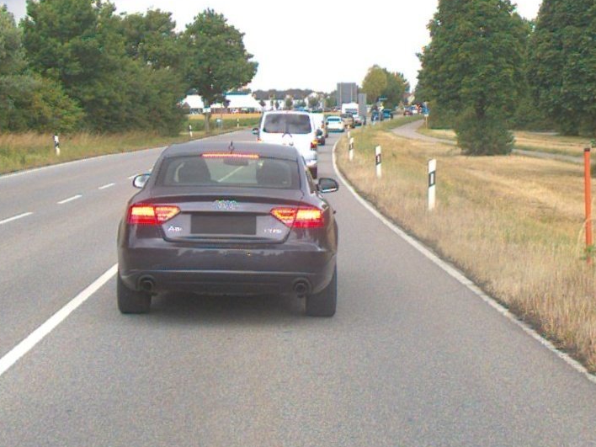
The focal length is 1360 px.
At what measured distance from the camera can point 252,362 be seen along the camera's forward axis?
916 cm

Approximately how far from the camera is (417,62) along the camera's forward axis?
7454 cm

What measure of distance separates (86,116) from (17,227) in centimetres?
5783

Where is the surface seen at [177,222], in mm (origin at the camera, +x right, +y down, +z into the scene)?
(-908, -8, 10236)

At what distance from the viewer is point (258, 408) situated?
25.1 feet

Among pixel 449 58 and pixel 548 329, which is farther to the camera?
pixel 449 58

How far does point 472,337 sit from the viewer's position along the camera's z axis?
1039 cm

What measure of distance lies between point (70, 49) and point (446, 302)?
6865 cm

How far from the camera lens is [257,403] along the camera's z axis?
7741 mm

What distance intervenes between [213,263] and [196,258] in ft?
0.43

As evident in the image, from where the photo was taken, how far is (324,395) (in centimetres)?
811

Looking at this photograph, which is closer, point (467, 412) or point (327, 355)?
point (467, 412)

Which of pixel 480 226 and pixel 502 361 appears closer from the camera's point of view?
pixel 502 361

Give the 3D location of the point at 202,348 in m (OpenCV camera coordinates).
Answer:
(-0.67, 0.83, 9.62)

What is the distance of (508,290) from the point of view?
13.0m

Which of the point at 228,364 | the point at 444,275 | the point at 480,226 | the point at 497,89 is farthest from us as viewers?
the point at 497,89

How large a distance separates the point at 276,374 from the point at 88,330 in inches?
89.3

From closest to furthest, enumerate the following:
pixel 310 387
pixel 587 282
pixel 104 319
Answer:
pixel 310 387
pixel 104 319
pixel 587 282

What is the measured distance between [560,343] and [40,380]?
155 inches

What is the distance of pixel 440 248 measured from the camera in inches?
709

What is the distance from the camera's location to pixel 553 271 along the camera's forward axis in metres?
13.3

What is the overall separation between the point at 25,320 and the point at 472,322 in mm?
3632

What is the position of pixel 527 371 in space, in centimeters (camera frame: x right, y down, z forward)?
(149, 92, 893)
